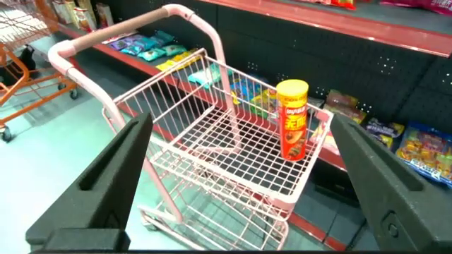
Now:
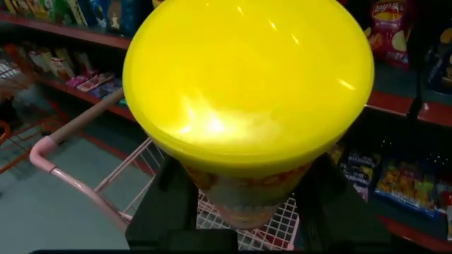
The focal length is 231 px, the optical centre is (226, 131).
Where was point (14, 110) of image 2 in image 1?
[34, 63]
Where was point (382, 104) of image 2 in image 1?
[423, 43]
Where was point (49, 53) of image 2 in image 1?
[73, 3]
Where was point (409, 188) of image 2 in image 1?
[430, 159]
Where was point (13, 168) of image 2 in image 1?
[28, 114]
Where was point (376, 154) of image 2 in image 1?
[397, 125]
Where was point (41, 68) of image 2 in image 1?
[64, 19]
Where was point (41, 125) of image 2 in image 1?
[58, 78]
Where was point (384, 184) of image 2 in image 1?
[404, 152]
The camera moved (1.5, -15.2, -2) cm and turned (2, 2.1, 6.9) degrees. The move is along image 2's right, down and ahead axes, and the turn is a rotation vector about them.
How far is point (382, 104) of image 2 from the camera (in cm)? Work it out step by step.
Same point in image 1: (423, 43)
Lens distortion: small
Without the rotation = (423, 43) rotated by (-2, -2.1, -6.9) degrees = (395, 33)
Shift in y = 33 - 104 = -71 px
Pixels from centre = 33 - 131 = -98 px
Depth = (focal length * move down - pixels from centre * move ahead) / shift = (231 * (-15.2) - (-98) * (-2)) / (-71) = (-3511.2 - 196) / (-71) = -3707.2 / (-71) = 52.2 cm
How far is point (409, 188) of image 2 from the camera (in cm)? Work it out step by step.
Same point in image 1: (430, 159)
Lens distortion: small
Without the rotation = (430, 159) rotated by (-2, -2.1, -6.9) degrees = (418, 143)
Shift in y = 143 - 188 = -45 px
Pixels from centre = 143 - 131 = 12 px
Depth = (focal length * move down - pixels from centre * move ahead) / shift = (231 * (-15.2) - 12 * (-2)) / (-45) = (-3511.2 - (-24)) / (-45) = -3487.2 / (-45) = 77.5 cm
